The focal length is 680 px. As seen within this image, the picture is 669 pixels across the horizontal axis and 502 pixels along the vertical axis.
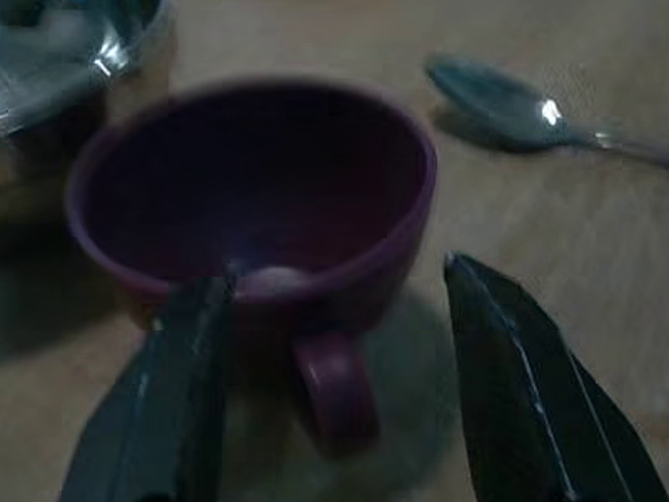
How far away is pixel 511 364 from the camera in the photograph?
0.08m

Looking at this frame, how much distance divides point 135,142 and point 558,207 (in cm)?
15.4

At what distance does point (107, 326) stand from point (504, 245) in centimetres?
13.8

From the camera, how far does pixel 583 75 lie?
0.33 meters

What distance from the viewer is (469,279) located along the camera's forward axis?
10.1 centimetres

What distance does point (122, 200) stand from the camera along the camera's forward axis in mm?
200

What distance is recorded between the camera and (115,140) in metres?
0.20

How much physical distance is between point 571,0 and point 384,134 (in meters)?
0.26

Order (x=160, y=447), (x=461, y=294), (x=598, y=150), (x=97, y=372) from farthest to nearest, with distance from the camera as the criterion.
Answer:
(x=598, y=150) → (x=97, y=372) → (x=461, y=294) → (x=160, y=447)

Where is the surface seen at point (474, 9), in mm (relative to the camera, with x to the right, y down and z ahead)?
(81, -139, 389)

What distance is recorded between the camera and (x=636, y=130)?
293 millimetres

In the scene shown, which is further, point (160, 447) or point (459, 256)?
point (459, 256)

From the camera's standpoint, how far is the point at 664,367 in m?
0.21

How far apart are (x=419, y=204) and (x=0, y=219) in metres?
0.13

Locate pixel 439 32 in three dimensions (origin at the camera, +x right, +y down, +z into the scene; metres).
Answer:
(0.057, -0.119, 0.367)

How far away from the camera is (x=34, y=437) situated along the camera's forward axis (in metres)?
0.19

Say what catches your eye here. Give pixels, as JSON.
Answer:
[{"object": "purple cup", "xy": [257, 197]}]

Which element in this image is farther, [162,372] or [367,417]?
[367,417]
